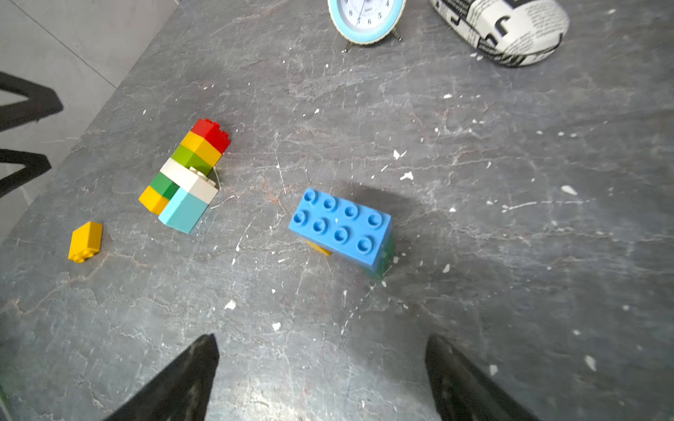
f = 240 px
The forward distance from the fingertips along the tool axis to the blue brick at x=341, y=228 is 67 mm.
